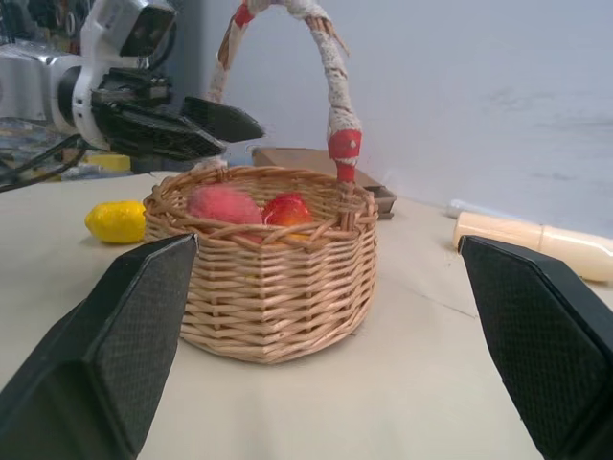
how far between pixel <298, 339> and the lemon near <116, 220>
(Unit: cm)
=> ~28.4 cm.
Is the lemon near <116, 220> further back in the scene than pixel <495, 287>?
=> Yes.
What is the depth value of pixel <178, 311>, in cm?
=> ~8.6 cm.
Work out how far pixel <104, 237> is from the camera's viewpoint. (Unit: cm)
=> ~43.7 cm.
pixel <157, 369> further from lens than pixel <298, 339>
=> No.
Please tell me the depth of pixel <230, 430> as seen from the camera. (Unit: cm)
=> ~21.1 cm.
